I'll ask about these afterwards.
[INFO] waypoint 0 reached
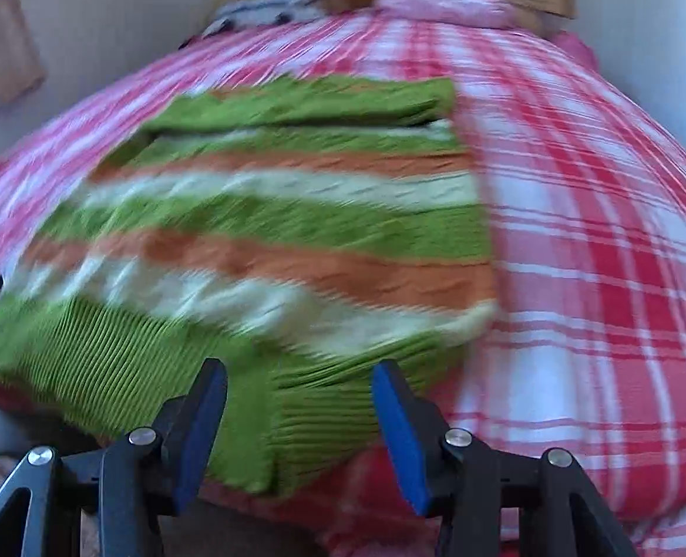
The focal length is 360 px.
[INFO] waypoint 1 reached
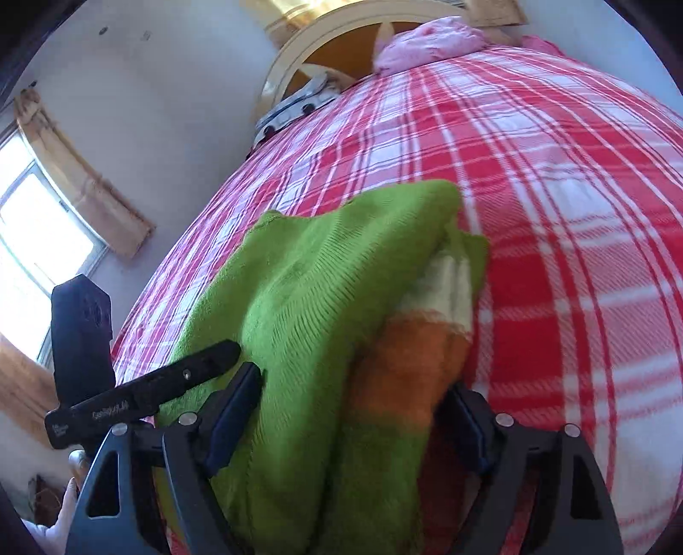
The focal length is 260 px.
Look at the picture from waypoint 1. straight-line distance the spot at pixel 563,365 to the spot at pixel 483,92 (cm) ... 42
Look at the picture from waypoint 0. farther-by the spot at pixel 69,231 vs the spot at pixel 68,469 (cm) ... 20
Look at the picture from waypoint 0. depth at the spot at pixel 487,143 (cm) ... 32
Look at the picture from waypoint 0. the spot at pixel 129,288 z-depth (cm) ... 20
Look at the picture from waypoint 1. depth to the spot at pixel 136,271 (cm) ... 127
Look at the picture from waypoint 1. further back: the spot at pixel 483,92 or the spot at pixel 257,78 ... spot at pixel 257,78
